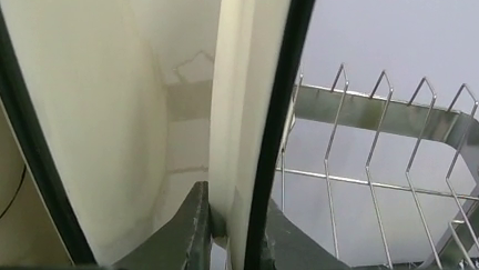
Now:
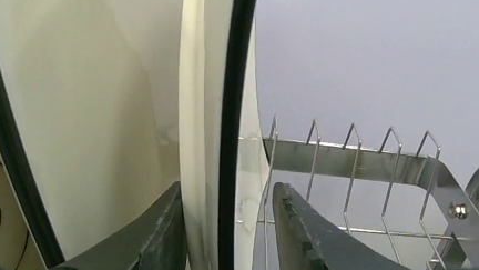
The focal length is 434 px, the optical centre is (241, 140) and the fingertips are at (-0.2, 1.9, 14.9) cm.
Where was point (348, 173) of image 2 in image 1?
[374, 126]
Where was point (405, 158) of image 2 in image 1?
[438, 111]
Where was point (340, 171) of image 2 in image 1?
[368, 122]
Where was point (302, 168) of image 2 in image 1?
[324, 117]
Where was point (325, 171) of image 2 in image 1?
[349, 122]
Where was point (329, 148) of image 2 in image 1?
[356, 97]
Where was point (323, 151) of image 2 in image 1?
[348, 100]
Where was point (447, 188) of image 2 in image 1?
out of view
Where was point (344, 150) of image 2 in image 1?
[371, 100]
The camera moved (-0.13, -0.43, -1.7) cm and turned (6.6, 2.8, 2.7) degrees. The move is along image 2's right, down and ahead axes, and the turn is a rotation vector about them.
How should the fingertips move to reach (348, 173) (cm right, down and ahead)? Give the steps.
Same point in image 1: (374, 126)
Lens distortion: small
Without the rotation = (374, 126) rotated by (-6.6, -2.8, -2.7) degrees = (352, 170)
Disparity in x = 352 - 348 = 4 px, too small to triangulate
Depth: about 34.6 cm
Right of the camera = (x - centre x) * depth / focal length = (348 - 241) * 34.6 / 434 = 8.5 cm
Down from the camera = (y - centre y) * depth / focal length = (173 - 140) * 34.6 / 434 = 2.6 cm
From the fingertips = (right, down, depth) - fingertips = (8.5, 2.6, 34.6) - (-0.2, 1.9, 14.9) = (8.7, 0.7, 19.7) cm
Between the fingers? no
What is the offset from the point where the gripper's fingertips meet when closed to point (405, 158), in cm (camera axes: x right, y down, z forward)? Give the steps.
Same point in image 1: (438, 111)
Lens distortion: small
Without the rotation = (438, 111) rotated by (-6.6, -2.8, -2.7) degrees = (412, 153)
Disparity in x = 412 - 405 = 7 px, too small to triangulate
Depth: about 33.9 cm
Right of the camera = (x - centre x) * depth / focal length = (405 - 241) * 33.9 / 434 = 12.8 cm
Down from the camera = (y - centre y) * depth / focal length = (158 - 140) * 33.9 / 434 = 1.4 cm
From the fingertips = (right, down, depth) - fingertips = (12.8, 1.4, 33.9) - (-0.2, 1.9, 14.9) = (13.0, -0.5, 19.0) cm
Between the fingers? no
